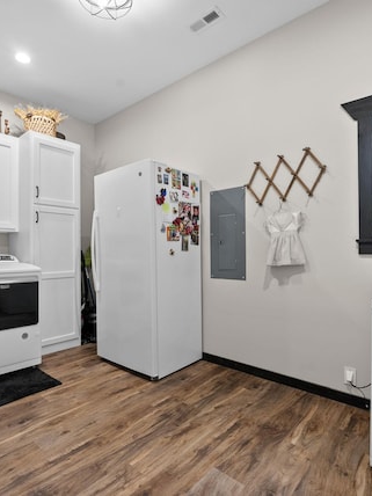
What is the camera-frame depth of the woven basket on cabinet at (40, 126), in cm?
331.1
